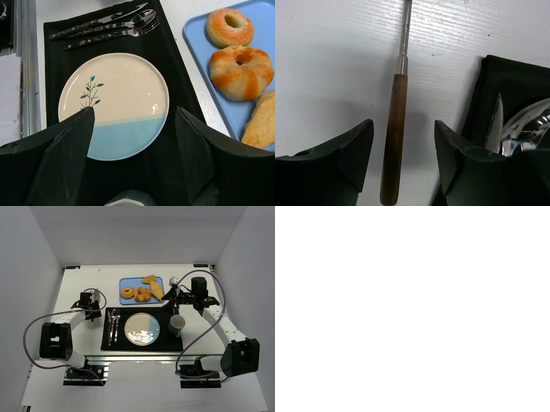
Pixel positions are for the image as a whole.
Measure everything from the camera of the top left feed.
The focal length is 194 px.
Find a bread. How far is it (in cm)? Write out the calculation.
Position in the image: (229, 27)
Edge pixels: (206, 29), (252, 25)
Apparent span = sqrt((252 - 206)**2 + (29 - 25)**2) = 46 px
Actual span ~ 8.8 cm
Distance from the camera = focal length * actual span / apparent span = 194 * 8.8 / 46 = 37.1 cm
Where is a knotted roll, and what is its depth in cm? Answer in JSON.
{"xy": [241, 72], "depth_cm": 32.5}
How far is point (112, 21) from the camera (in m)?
0.435
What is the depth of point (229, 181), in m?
0.061
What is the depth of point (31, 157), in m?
0.066
